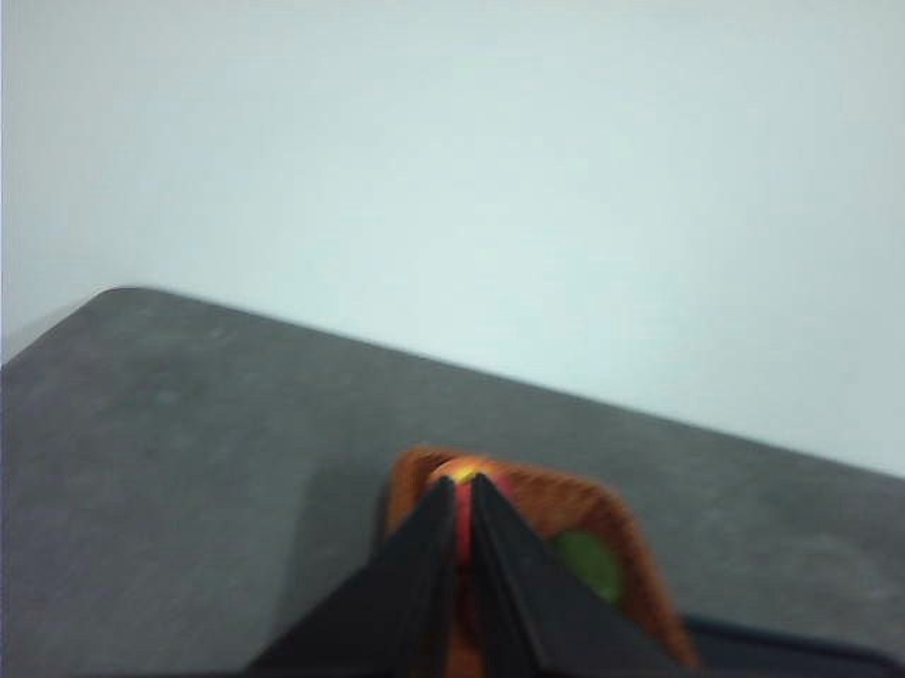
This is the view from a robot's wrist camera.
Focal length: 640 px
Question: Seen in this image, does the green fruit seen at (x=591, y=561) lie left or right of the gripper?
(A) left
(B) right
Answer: B

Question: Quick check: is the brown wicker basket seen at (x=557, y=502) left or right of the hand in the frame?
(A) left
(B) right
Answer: B

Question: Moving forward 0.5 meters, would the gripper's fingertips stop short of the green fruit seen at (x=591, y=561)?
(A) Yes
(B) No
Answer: B

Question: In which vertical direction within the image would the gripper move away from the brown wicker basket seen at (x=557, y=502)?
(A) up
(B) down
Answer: A

